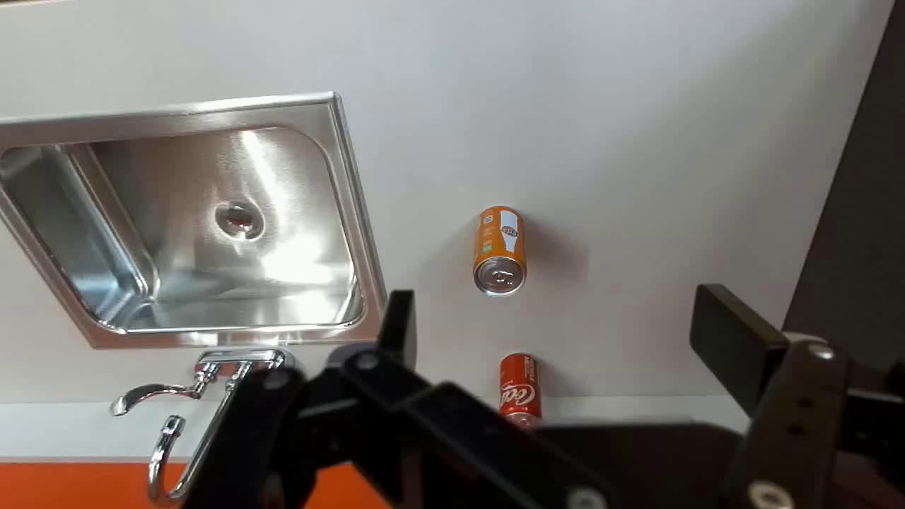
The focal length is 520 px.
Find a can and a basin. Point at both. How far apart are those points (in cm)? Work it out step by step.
Can: pixel (500, 267), depth ≈ 53.3 cm
Basin: pixel (184, 209), depth ≈ 70.1 cm
Offset in the image plane ≈ 42.0 cm
Depth offset = 70.1 - 53.3 = 16.8 cm
Distance = √(offset in the image plane² + depth offset²) = √(42.0² + 16.8²) = 45.2 cm
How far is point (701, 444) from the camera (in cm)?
9.2
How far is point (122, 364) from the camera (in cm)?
83.3
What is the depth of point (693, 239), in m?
0.60
